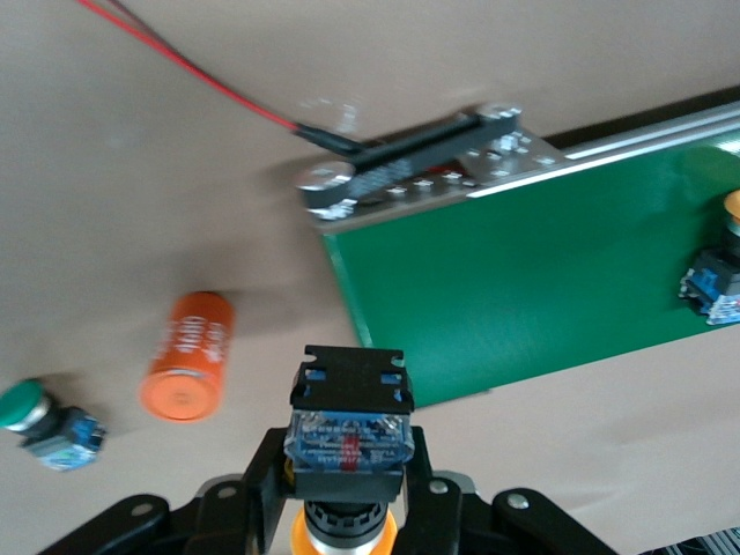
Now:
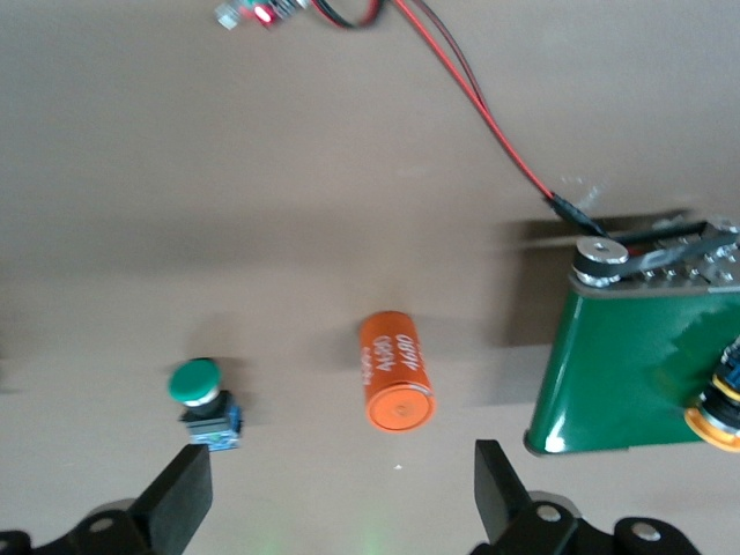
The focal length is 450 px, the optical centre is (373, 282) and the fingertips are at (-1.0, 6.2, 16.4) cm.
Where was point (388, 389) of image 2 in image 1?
[151, 378]
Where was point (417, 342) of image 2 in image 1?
[219, 320]
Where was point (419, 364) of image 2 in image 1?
[199, 345]
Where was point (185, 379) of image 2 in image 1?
[5, 405]
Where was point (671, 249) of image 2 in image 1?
[416, 155]
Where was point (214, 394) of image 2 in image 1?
[40, 413]
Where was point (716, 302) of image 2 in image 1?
[488, 206]
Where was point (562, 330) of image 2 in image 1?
[337, 278]
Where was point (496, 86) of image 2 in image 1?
[161, 17]
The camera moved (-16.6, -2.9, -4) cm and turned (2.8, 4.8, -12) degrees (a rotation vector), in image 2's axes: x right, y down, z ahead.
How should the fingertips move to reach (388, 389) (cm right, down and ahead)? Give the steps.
Match in image 1: (151, 378)
Lens distortion: small
Without the rotation = (151, 378) rotated by (-2.8, -4.8, 12) degrees = (81, 351)
Parallax in x = 81 - 388 = -307 px
Pixels from centre = 81 - 373 = -292 px
Depth = (focal length * move right - pixels from centre * move ahead) / parallax = (450 * (-16.6) - (-292) * (-4)) / (-307) = (-7470 - 1168) / (-307) = -8638 / (-307) = 28.1 cm
Right of the camera = (x - centre x) * depth / focal length = (388 - 373) * 28.1 / 450 = 0.9 cm
Down from the camera = (y - centre y) * depth / focal length = (389 - 282) * 28.1 / 450 = 6.7 cm
Offset = (right, down, depth) - fingertips = (0.9, 6.7, 28.1) - (-1.0, 6.2, 16.4) = (1.9, 0.5, 11.7) cm
Would closing now pinch that exact spot? no
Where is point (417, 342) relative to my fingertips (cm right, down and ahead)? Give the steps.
Match in image 1: (219, 320)
Lens distortion: small
Without the rotation = (219, 320) rotated by (-2.8, -4.8, 12) degrees = (168, 306)
Parallax in x = 168 - 417 = -249 px
Pixels from centre = 168 - 373 = -205 px
Depth = (focal length * move right - pixels from centre * move ahead) / parallax = (450 * (-16.6) - (-205) * (-4)) / (-249) = (-7470 - 820) / (-249) = -8290 / (-249) = 33.3 cm
Right of the camera = (x - centre x) * depth / focal length = (417 - 373) * 33.3 / 450 = 3.3 cm
Down from the camera = (y - centre y) * depth / focal length = (342 - 282) * 33.3 / 450 = 4.4 cm
Offset = (right, down, depth) - fingertips = (3.3, 4.4, 33.3) - (-1.0, 6.2, 16.4) = (4.3, -1.8, 16.9) cm
Would closing now pinch that exact spot? no
